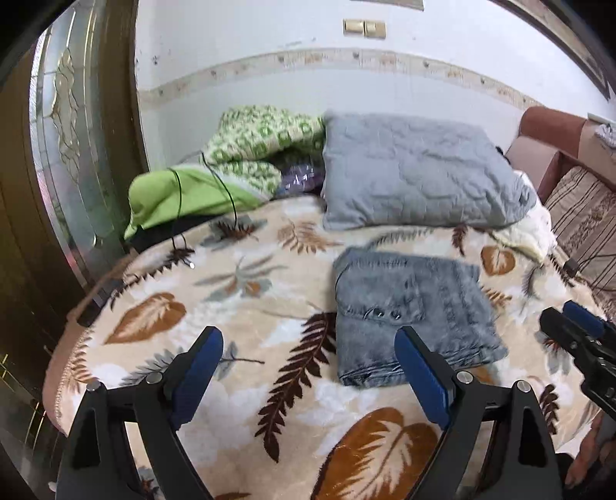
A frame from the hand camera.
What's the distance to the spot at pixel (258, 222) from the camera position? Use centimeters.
About 60.2 cm from the camera.
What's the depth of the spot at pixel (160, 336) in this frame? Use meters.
The depth is 0.298 m.
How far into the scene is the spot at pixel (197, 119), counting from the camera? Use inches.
Close to 33.3 in.
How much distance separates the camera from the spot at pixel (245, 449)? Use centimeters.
Looks like 18.2 cm.
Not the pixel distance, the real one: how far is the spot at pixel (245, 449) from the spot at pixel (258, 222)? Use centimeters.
Somewhere around 52.1 cm.
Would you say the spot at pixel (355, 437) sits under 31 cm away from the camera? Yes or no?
Yes
